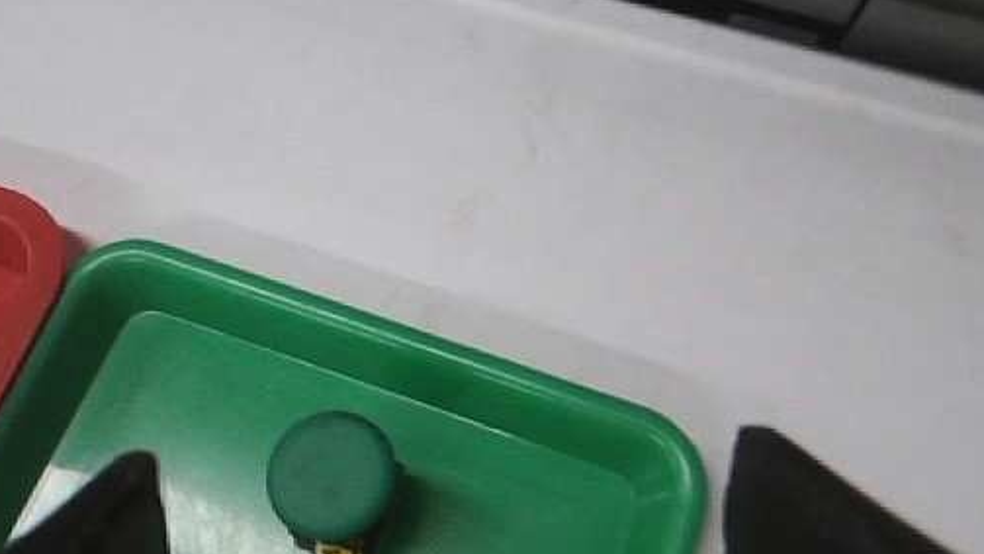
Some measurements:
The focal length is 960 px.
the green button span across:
3.7 cm
